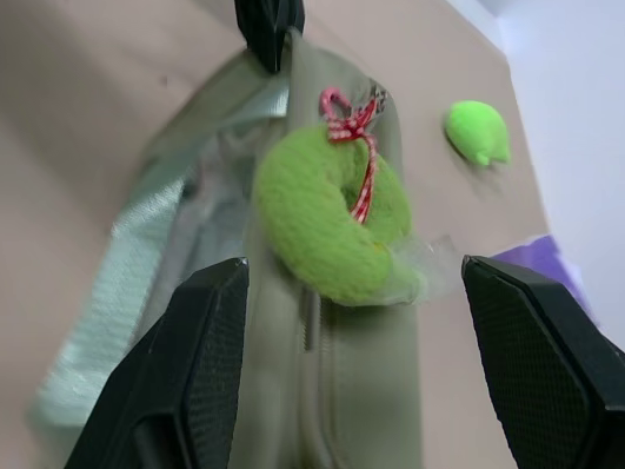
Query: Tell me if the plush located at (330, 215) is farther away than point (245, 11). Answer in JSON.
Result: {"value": false}
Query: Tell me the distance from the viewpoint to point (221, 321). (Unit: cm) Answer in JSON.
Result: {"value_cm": 7.8}
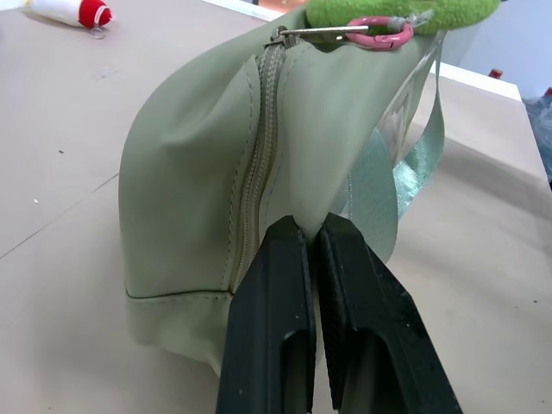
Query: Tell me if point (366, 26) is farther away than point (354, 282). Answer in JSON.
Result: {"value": true}
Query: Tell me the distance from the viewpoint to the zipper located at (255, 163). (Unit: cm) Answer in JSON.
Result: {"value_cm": 10.7}
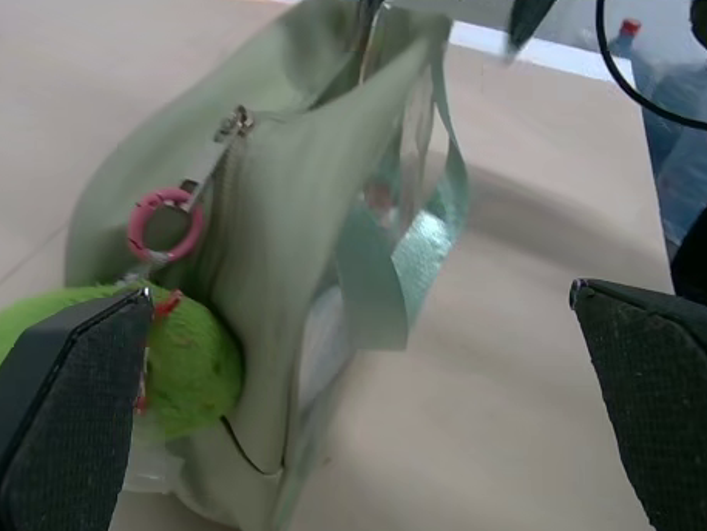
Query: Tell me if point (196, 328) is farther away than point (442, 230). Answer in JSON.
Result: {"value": false}
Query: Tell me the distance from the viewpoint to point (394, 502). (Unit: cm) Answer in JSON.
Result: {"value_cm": 26.3}
